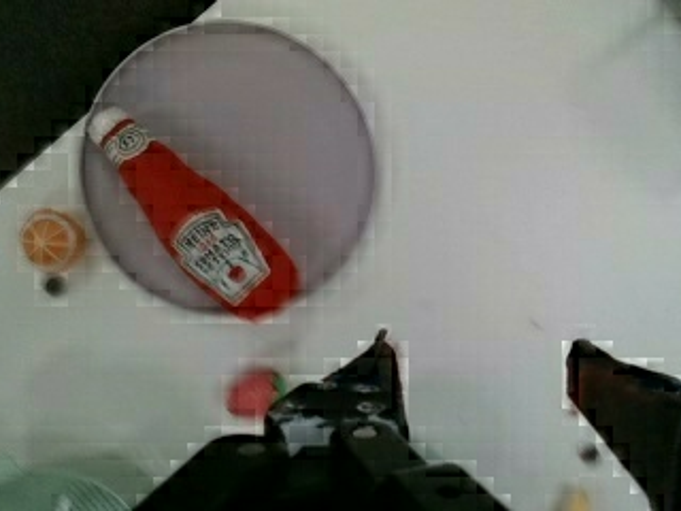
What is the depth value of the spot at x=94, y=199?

approx. 59.0 cm

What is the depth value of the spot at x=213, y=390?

approx. 59.5 cm

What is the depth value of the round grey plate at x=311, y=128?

approx. 57.8 cm

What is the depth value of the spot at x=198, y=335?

approx. 59.5 cm

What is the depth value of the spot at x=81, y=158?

approx. 58.7 cm

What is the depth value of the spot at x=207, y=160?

approx. 57.2 cm

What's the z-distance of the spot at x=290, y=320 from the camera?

approx. 59.5 cm

